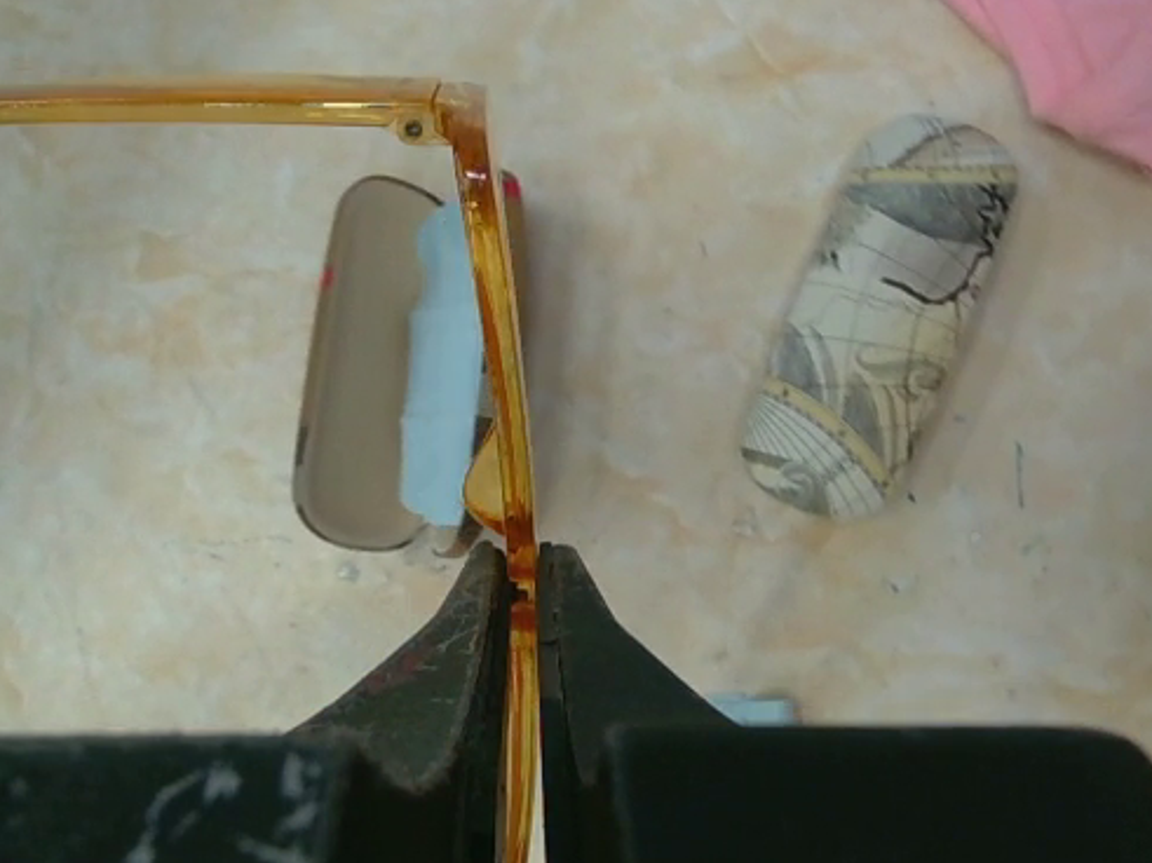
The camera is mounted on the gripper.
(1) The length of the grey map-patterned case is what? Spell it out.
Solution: Sixteen centimetres
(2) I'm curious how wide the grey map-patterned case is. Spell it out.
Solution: Six centimetres
